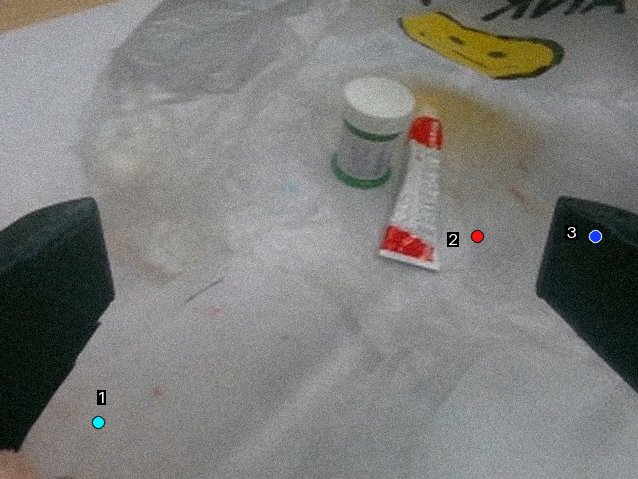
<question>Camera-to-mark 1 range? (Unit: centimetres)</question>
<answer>16.6 cm</answer>
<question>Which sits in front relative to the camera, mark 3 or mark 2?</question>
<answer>Mark 3</answer>
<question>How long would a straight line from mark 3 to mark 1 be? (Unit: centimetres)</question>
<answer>17.8 cm</answer>
